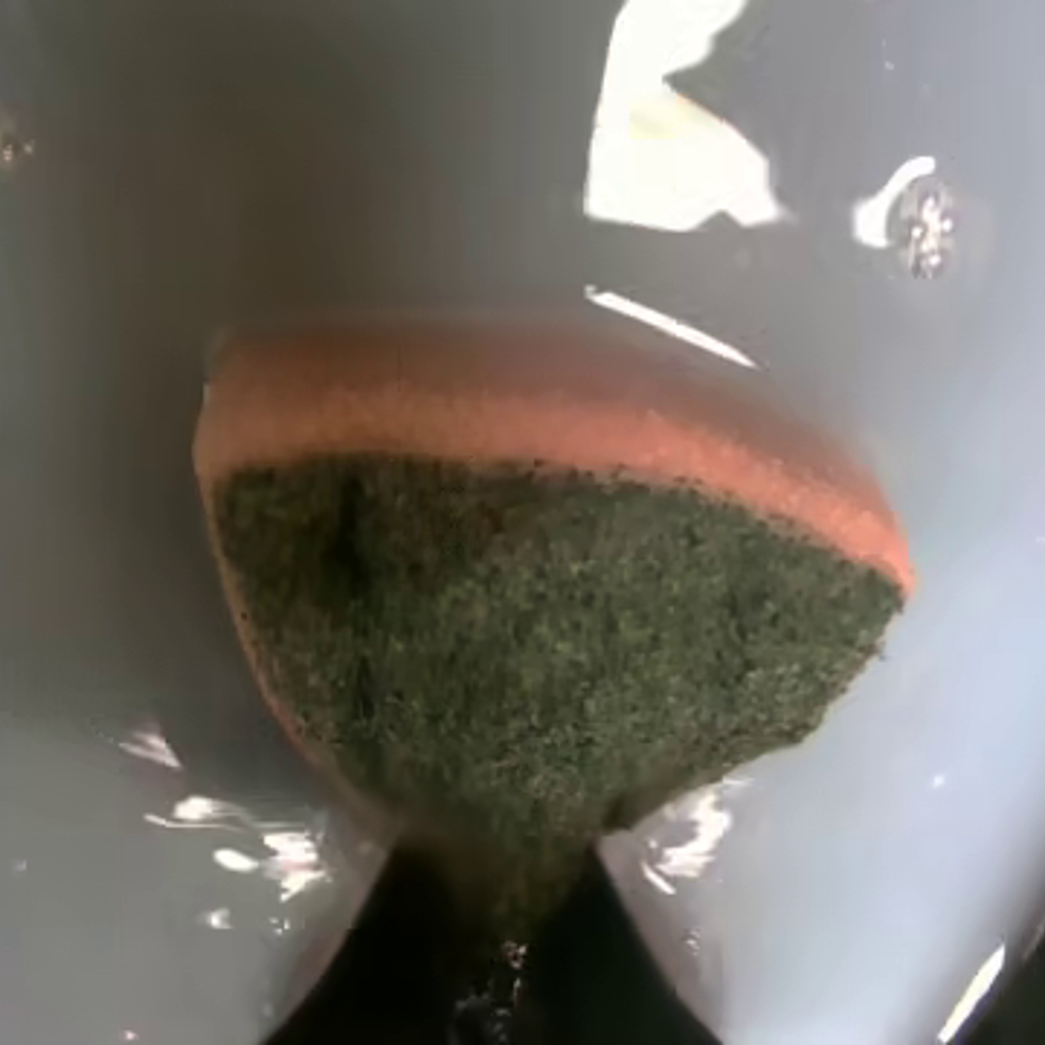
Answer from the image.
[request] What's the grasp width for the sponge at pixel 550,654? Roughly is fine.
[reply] 5 cm
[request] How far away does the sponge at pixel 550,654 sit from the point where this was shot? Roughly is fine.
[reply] 7 cm
